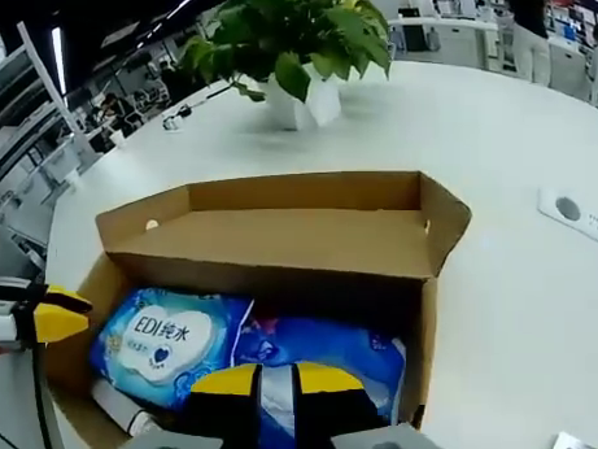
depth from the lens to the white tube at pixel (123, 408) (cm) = 15.8
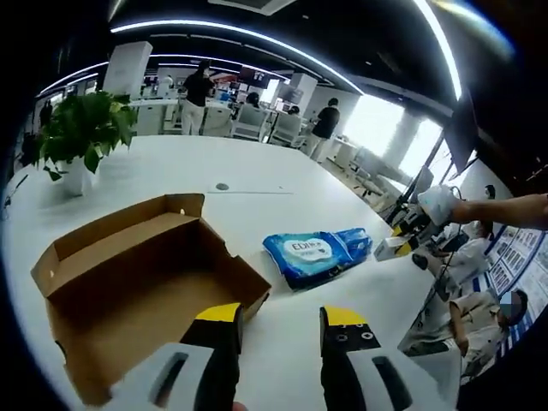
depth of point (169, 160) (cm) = 54.2
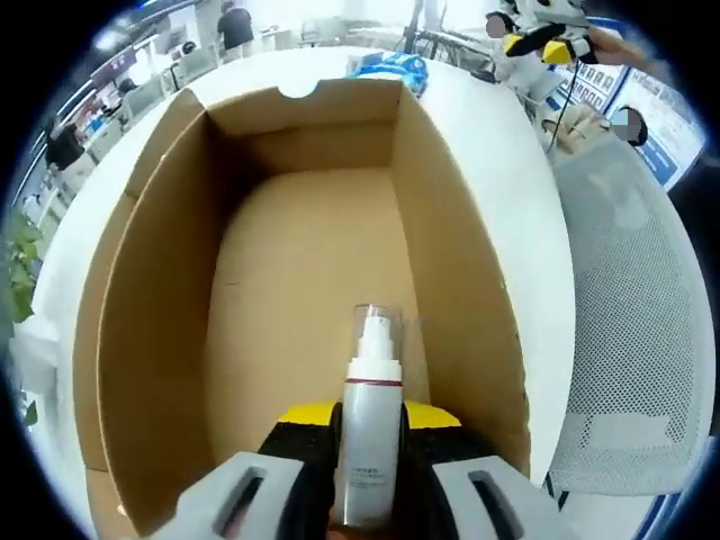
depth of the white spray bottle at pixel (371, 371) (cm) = 10.3
